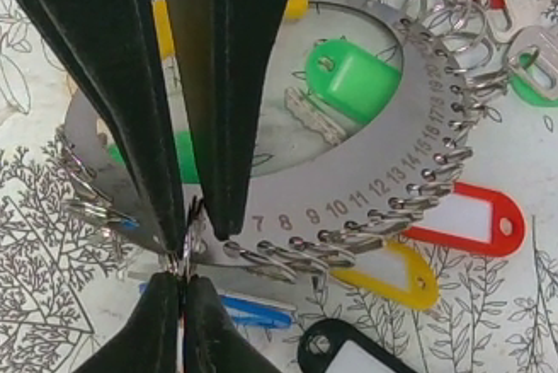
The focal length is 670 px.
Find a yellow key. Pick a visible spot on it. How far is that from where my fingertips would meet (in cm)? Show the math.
Where the fingertips would meet: at (183, 293), depth ≈ 14.9 cm
Yellow key: at (393, 271), depth ≈ 20.8 cm
Ahead = object depth - fingertip depth = 20.8 - 14.9 = 5.9 cm
Right of the fingertips ≈ 6.6 cm
Down from the fingertips ≈ 0.1 cm
Distance = √(ahead² + right² + down²) = √(5.9² + 6.6² + 0.1²) = 8.9 cm
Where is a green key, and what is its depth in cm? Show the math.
Location: (347, 75)
Opposite edges: (331, 107), (365, 52)
Apparent size = √((365 - 331)² + (107 - 52)²) = 65 px
Physical size ≈ 2.1 cm
Distance = focal length · physical size / apparent size = 670 · 2.1 / 65 = 21.6 cm
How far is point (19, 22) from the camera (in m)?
0.211
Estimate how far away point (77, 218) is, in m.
0.206
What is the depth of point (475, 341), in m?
0.211
